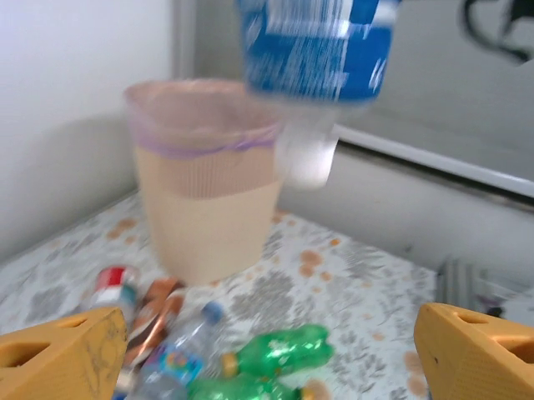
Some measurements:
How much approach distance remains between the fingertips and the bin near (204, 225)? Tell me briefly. 0.371 meters or so.
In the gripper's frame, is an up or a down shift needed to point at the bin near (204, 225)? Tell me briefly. Go down.
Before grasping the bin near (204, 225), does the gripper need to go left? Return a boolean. True
